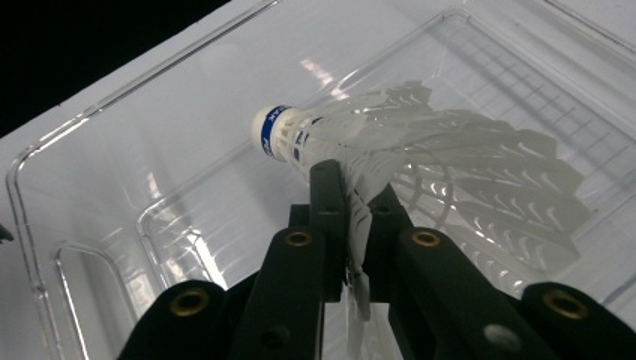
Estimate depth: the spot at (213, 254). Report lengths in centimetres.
18.0 centimetres
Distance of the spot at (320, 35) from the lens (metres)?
0.229 metres
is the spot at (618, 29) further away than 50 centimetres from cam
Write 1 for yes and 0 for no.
0
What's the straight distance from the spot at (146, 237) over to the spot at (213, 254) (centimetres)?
4.5 centimetres
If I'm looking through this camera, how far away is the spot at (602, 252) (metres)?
0.152 metres
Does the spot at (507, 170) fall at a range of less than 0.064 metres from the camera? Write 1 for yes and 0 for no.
0
